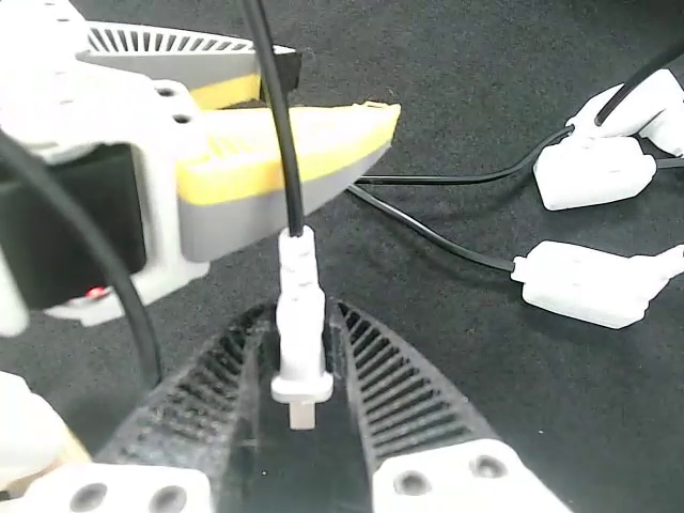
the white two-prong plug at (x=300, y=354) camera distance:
119 millimetres
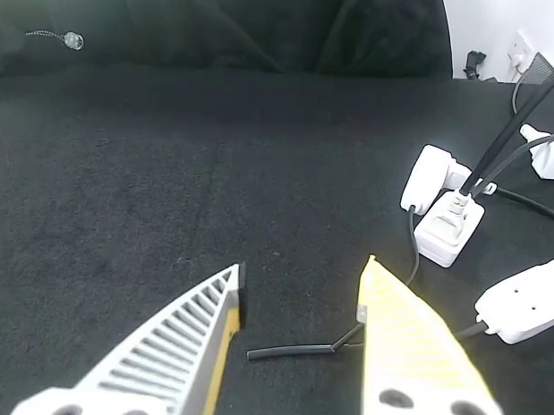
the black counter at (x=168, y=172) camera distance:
314 millimetres
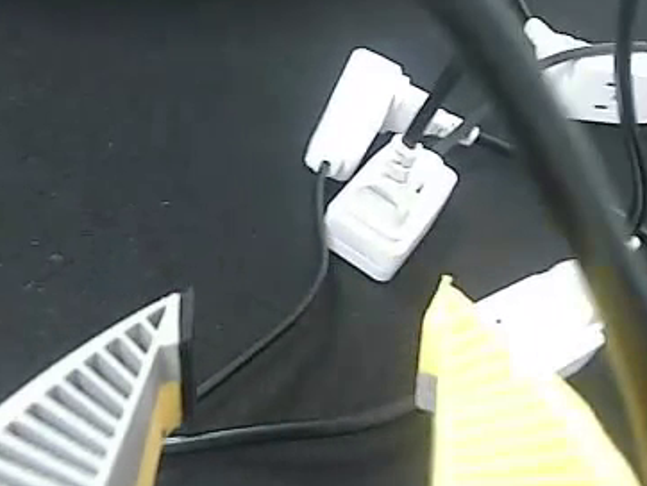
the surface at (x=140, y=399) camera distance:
100 millimetres
